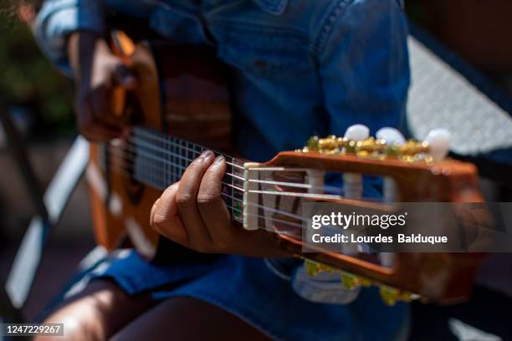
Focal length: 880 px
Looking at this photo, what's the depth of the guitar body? It's 42.3 in away.
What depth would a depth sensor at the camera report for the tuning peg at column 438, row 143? Approximately 26.2 in.
